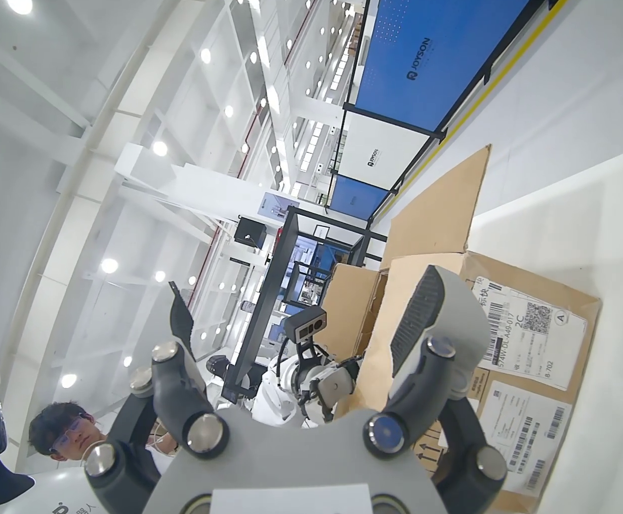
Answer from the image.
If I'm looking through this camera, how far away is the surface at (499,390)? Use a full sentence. The z-distance from the camera to the surface at (499,390) is 21.6 centimeters.
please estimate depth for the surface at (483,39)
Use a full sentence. From where the picture was taken, the surface at (483,39) is about 171.0 centimeters away.
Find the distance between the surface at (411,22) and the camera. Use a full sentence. The estimated depth of the surface at (411,22) from the camera is 175.5 centimeters.
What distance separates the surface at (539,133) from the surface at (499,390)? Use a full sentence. The segment joining the surface at (539,133) and the surface at (499,390) has a length of 161.0 centimeters.
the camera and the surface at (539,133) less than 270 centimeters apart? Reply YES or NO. YES
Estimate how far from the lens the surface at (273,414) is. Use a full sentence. Seen from the camera, the surface at (273,414) lies at a depth of 46.1 centimeters.
